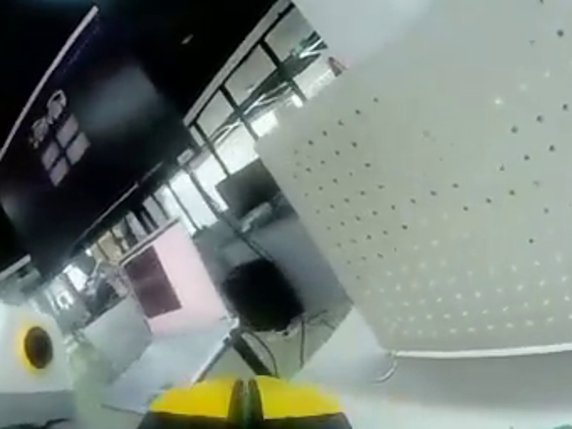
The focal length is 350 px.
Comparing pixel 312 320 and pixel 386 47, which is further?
pixel 312 320

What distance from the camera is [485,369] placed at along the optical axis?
13.92 inches

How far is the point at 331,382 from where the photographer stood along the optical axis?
0.524 meters

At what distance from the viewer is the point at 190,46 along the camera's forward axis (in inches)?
133.39

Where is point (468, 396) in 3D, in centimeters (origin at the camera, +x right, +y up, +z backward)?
(22.0, -20.9, -33.5)

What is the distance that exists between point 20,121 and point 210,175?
5257 millimetres

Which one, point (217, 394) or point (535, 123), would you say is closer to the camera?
point (217, 394)

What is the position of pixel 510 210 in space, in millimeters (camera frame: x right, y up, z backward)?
(206, 3, -277)

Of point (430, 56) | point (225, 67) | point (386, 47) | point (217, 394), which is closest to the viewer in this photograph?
point (217, 394)

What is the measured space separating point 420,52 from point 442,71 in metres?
0.024

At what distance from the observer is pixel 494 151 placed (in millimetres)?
264

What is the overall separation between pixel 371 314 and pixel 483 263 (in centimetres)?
19.9

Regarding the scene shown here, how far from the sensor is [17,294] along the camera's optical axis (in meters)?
4.798

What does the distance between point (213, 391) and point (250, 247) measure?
273.8cm

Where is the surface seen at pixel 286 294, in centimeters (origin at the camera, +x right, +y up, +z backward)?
(0.8, -60.0, -263.9)

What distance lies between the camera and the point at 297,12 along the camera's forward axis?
11.147ft

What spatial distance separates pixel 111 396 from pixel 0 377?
0.727m

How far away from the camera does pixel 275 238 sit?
2657mm

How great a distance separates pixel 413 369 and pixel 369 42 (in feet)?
8.324

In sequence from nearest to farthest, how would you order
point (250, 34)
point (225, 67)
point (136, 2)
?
point (136, 2) < point (250, 34) < point (225, 67)

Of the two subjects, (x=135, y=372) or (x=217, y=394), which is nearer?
(x=217, y=394)

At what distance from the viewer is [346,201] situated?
1.329 ft

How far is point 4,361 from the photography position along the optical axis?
4.39 inches
